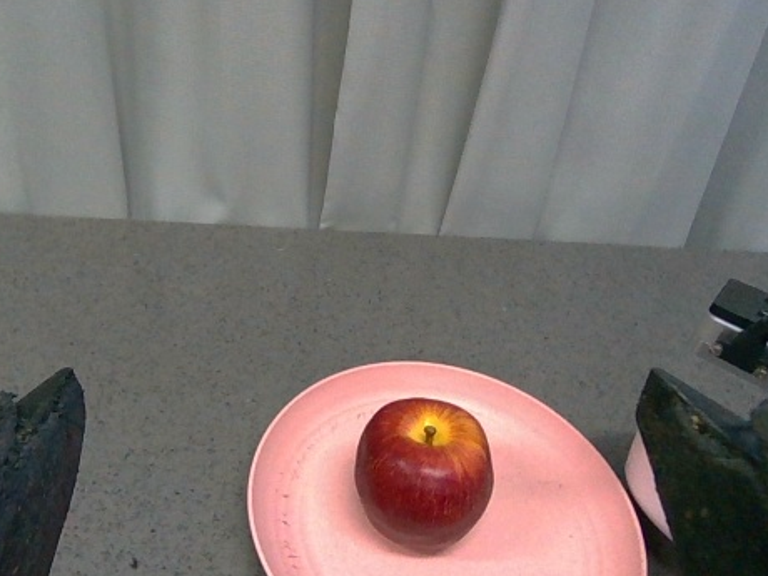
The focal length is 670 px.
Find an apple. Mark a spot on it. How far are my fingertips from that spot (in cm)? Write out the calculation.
Where the fingertips would meet: at (360, 389), depth ≈ 10.2 cm
Apple: at (421, 468), depth ≈ 34.9 cm
Forward = object depth − fingertip depth = 34.9 − 10.2 = 24.7 cm
Right of the fingertips ≈ 5.7 cm
Down from the fingertips ≈ 8.6 cm
Distance = √(forward² + right² + down²) = √(24.7² + 5.7² + 8.6²) = 26.8 cm
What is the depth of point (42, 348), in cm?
52.5
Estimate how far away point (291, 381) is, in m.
0.507
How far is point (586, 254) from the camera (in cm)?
69.0
